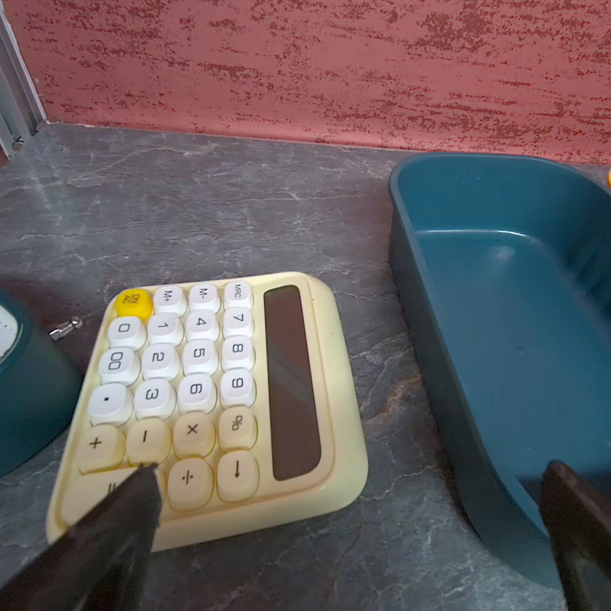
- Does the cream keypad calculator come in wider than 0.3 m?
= no
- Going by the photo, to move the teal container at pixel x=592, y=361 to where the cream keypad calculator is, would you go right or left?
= left
